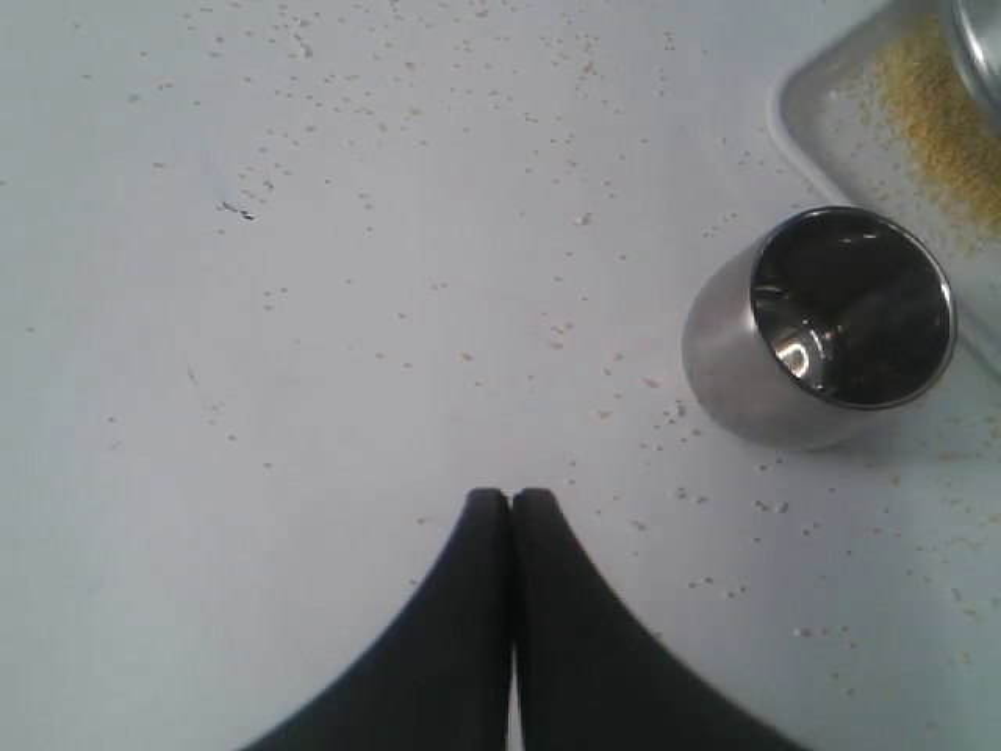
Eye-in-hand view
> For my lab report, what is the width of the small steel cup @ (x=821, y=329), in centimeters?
About 9.3 cm.
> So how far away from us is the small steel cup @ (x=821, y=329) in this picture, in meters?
About 0.307 m.
